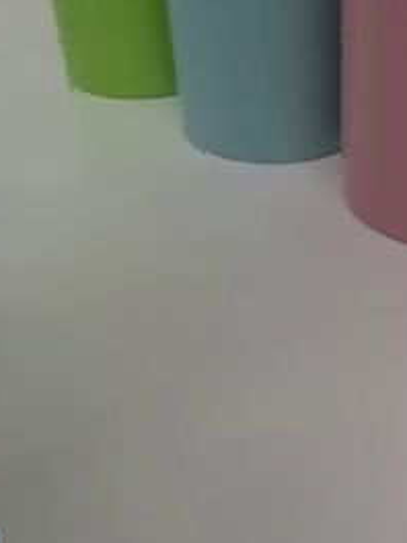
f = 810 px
Give me the range from the camera to the surface at 5,539. In millimeters, please. Digits only.
Answer:
345
Assess if the surface at 66,371 is at a larger distance from the camera than the surface at 307,490. Yes or no?
Answer:
Yes.
I'm wondering how far the surface at 5,539 is from the surface at 72,149. In millimeters, please. Digits only.
Answer:
372
Compute the norm of the vector from the surface at 307,490 to the surface at 93,383. In millimeters, please. Digits only.
Answer:
130
quick check: the surface at 72,149 or the surface at 13,9 closer to cam?
Answer:
surface at 72,149
How far into the scene is the surface at 93,383, counting from the camera, in millimeters? Digits only.
Answer:
423
From this vantage point, how far off is the surface at 260,305, in millimeters? Digits only.
Answer:
466
What distance is there between the surface at 66,371 and the surface at 13,9, in millimeters? Digits only.
Answer:
653
